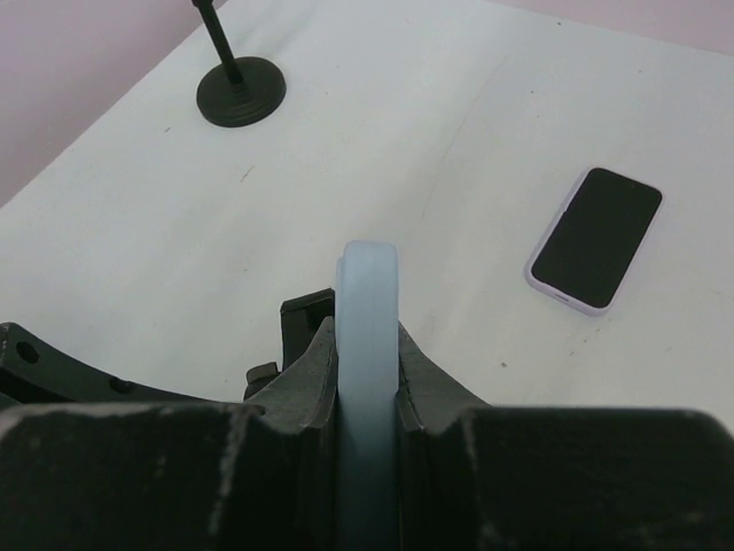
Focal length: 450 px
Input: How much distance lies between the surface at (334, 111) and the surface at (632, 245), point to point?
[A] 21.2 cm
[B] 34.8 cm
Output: [B]
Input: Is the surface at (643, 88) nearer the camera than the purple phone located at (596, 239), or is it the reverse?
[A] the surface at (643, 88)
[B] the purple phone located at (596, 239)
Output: [B]
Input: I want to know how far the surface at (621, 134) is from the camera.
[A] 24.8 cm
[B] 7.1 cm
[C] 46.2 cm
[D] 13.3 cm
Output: [C]
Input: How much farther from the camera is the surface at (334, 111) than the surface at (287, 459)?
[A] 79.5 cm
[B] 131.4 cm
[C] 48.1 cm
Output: [C]
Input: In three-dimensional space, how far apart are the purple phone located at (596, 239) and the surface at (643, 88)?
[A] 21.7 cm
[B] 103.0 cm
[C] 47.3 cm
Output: [A]
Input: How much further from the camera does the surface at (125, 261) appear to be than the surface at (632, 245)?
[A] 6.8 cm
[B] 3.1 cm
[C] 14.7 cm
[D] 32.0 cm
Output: [A]
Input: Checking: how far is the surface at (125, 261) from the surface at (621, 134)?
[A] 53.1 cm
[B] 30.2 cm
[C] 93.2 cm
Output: [A]
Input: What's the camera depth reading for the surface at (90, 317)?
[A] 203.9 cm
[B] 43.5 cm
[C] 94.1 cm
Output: [B]
